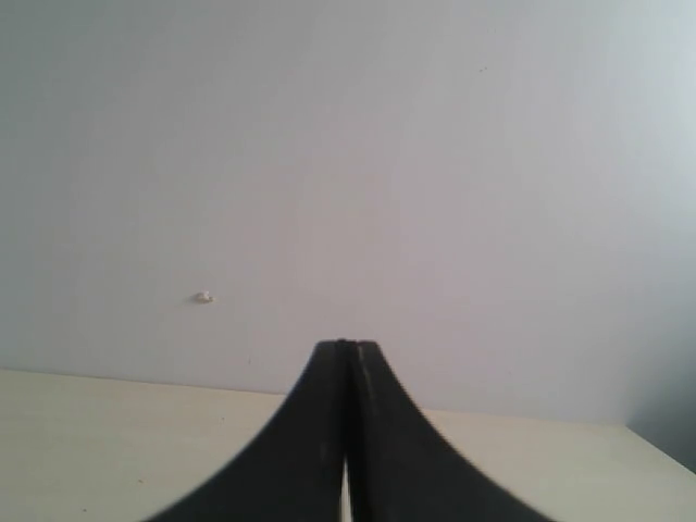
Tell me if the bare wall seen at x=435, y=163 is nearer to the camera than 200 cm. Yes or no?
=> Yes.
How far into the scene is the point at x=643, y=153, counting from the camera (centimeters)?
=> 82 cm.
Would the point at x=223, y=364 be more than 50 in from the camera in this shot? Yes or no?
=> No.
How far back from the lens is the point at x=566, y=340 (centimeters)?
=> 90 cm.
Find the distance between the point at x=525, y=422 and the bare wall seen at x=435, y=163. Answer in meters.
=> 0.50 m.
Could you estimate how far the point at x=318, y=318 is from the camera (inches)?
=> 29 in.
